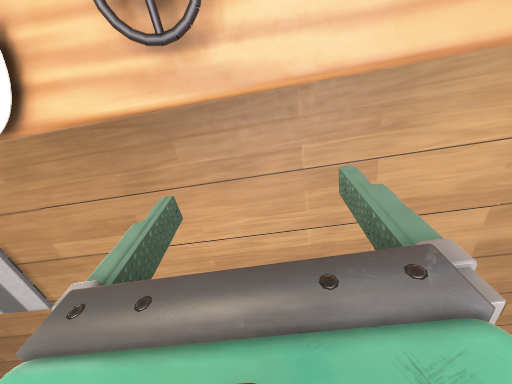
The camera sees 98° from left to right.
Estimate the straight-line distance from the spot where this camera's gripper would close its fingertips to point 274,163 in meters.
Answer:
1.01

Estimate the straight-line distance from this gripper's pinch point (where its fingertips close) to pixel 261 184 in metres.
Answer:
1.05

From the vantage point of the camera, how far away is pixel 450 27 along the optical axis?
0.868ft

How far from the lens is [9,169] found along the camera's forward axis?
3.914 ft

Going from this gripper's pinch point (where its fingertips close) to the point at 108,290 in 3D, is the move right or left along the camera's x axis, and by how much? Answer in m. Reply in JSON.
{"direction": "left", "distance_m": 0.045}

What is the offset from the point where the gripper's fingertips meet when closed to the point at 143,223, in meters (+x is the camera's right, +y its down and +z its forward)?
(-0.063, 0.016, -0.027)

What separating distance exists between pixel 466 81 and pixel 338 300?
53.25 inches

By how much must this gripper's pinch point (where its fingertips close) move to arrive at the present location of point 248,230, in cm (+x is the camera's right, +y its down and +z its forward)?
(-4.5, 23.2, 120.0)

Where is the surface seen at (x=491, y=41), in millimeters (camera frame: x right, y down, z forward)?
(286, -183, 271)

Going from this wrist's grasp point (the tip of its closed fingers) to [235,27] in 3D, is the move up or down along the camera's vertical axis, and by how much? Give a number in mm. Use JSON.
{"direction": "up", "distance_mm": 200}

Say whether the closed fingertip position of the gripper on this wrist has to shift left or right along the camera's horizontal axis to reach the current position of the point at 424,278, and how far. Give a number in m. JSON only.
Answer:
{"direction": "right", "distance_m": 0.040}

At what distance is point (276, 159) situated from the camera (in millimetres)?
1135

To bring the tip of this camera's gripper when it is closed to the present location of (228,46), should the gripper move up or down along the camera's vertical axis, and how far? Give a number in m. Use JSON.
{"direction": "up", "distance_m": 0.183}

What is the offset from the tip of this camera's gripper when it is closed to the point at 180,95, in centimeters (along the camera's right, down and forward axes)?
(-10.3, -13.4, 15.3)

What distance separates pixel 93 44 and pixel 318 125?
0.93 metres

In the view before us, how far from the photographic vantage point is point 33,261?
1.52 metres

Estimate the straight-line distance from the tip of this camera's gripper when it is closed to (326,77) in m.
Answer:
0.23

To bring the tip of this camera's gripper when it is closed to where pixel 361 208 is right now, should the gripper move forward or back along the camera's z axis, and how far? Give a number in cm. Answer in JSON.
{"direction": "back", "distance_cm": 4.0}

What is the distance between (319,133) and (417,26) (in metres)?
0.82

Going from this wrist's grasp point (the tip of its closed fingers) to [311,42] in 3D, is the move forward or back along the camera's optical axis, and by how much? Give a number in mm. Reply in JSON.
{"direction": "forward", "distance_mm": 122}
